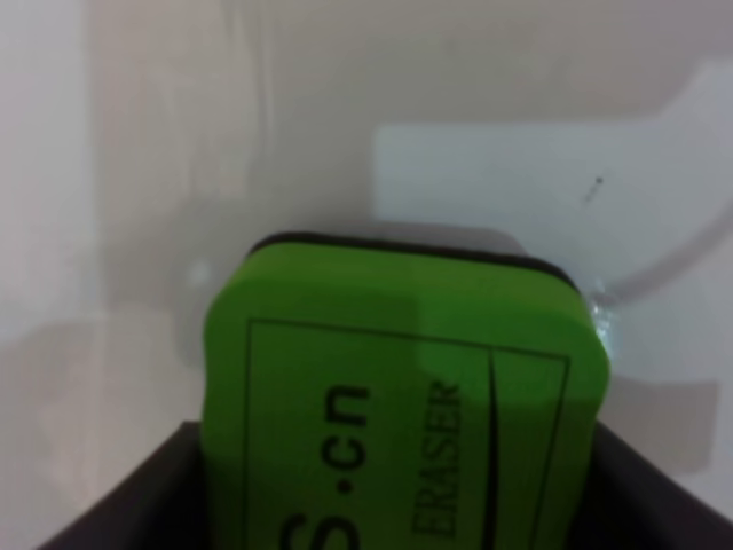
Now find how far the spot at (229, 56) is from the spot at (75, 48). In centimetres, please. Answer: Around 2.6 cm
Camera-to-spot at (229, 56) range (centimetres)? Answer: Around 12.4 cm
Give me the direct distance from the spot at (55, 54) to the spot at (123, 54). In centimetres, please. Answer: Around 1.2 cm
